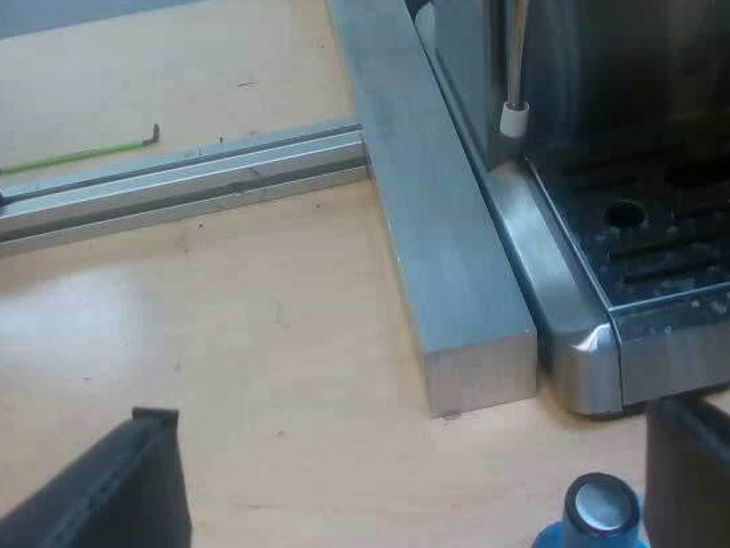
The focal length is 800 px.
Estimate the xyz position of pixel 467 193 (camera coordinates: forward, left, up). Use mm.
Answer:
(412, -52, 41)

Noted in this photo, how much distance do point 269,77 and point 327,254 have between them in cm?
19.8

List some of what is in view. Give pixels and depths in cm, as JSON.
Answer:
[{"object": "espresso machine", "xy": [576, 327], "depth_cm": 34.1}, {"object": "bench", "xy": [217, 327], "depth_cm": 43.8}]

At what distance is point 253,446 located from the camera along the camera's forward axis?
0.383 meters

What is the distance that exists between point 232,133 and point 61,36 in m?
0.226

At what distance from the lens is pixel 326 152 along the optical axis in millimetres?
496

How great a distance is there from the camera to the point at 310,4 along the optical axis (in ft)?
2.206

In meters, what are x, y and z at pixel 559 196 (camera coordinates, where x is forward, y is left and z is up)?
(0.395, -0.095, 0.038)

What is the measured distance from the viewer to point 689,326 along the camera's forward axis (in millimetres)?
335

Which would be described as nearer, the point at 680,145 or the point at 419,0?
the point at 680,145

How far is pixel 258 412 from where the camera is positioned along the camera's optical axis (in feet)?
1.298

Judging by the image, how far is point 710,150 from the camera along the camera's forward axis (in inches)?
15.89

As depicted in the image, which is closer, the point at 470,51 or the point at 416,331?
the point at 416,331

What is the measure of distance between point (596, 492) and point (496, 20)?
209 millimetres

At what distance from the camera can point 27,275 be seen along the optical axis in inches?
19.19

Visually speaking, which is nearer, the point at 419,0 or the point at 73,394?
the point at 73,394

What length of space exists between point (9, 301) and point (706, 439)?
0.449m

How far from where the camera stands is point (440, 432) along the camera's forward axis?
14.74 inches
